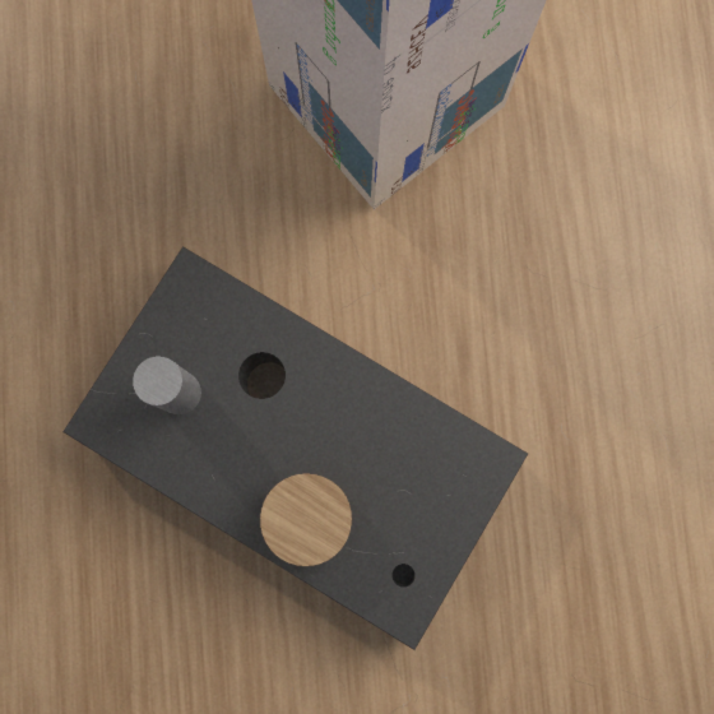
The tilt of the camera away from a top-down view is 8°.
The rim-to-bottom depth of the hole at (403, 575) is 0.016 m.
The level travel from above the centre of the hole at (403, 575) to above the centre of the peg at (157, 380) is 0.119 m.
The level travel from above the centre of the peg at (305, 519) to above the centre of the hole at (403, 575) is 0.045 m.
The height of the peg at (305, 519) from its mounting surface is 0.023 m.
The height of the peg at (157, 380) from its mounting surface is 0.045 m.
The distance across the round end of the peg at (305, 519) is 0.035 m.
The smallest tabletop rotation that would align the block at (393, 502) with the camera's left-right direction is 31°.
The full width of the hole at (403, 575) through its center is 0.009 m.
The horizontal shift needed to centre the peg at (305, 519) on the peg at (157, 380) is 0.075 m.
